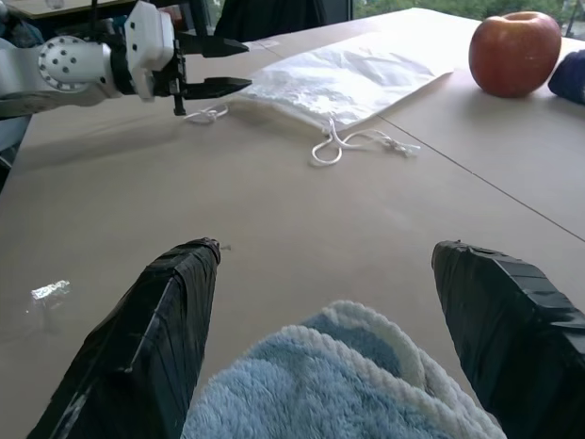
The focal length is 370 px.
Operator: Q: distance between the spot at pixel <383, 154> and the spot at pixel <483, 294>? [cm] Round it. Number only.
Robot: 28
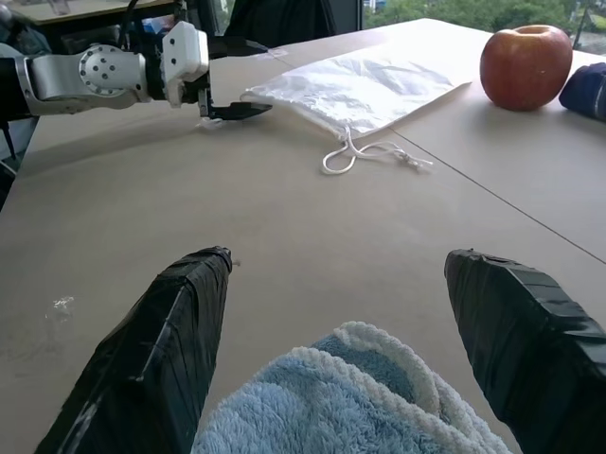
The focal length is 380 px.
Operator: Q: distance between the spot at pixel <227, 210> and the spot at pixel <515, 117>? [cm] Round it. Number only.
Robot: 32
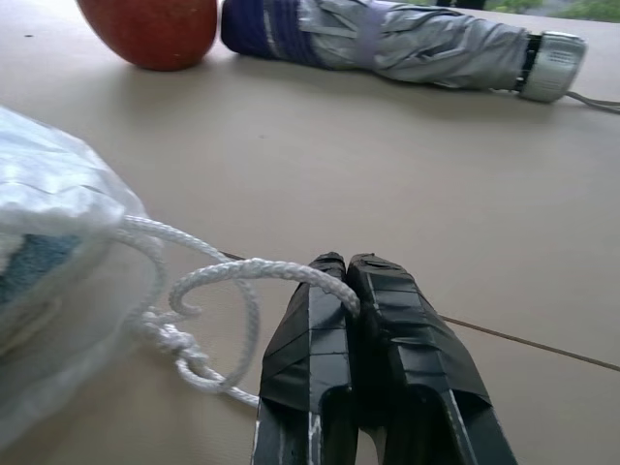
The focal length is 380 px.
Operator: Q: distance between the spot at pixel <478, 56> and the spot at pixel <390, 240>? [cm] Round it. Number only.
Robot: 15
